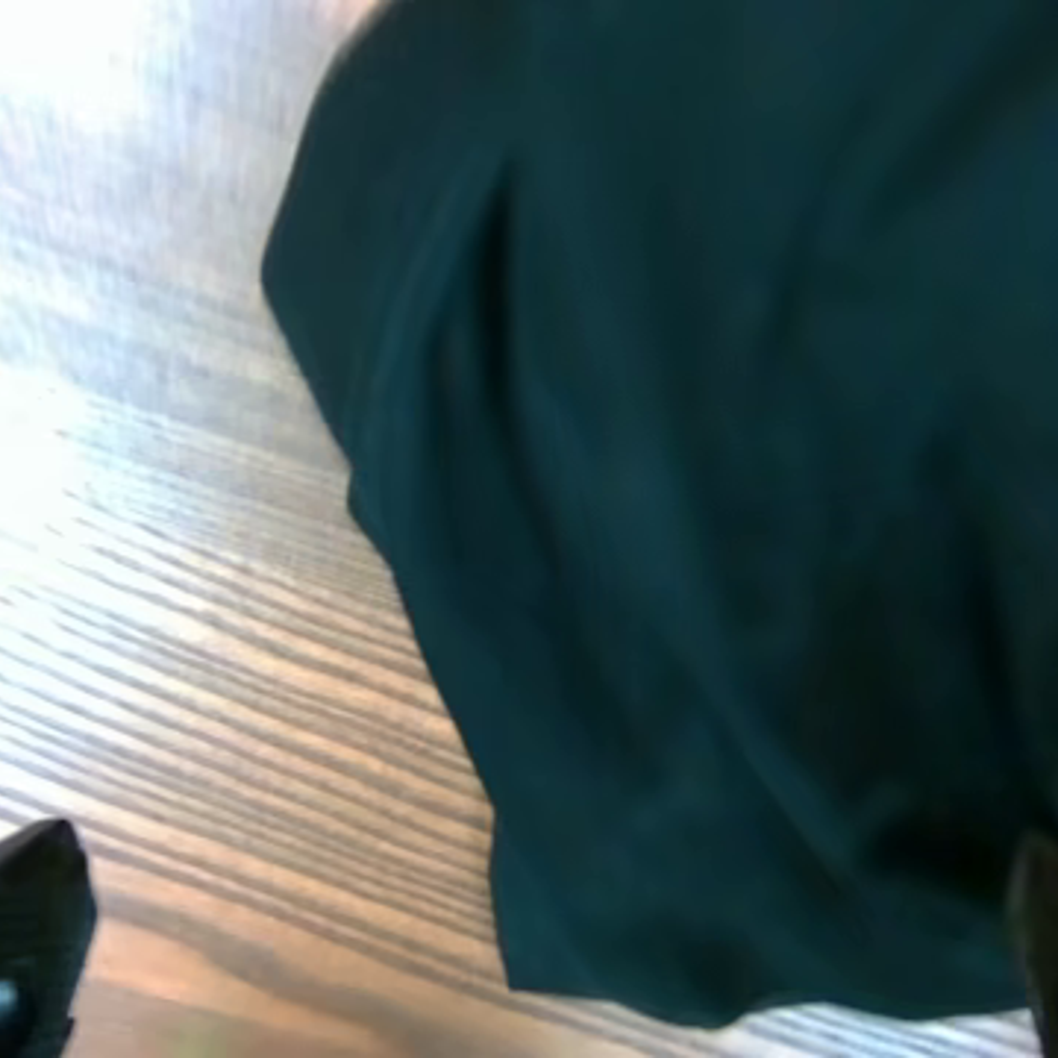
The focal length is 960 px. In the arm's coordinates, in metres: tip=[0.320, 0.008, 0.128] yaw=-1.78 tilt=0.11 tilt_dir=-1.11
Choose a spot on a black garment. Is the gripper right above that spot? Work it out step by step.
Black garment: pixel (891, 339)
Going straight down, the gripper lands at: (504, 457)
Offset right in the picture ≈ 0.088 m
Offset up in the picture ≈ 0.027 m
Picture right, in the arm's axes = (cos(yaw), sin(yaw)) = (cos(-1.78), sin(-1.78)) = (-0.208, -0.978)
Picture up, in the arm's axes = (-sin(yaw), cos(yaw)) = (0.978, -0.208)
Move = offset right × picture right + offset up × picture up = 0.088 × (-0.208, -0.978) + 0.027 × (0.978, -0.208) = (0.008, -0.092) m
New position = tip + move = (0.320, 0.008) + (0.008, -0.092) = (0.328, -0.084) m
Distance to move = √(0.008² + (-0.092)²) = 0.092 m
Lined up (within 0.02 m)? 0.092 ≥ 0.02, so no
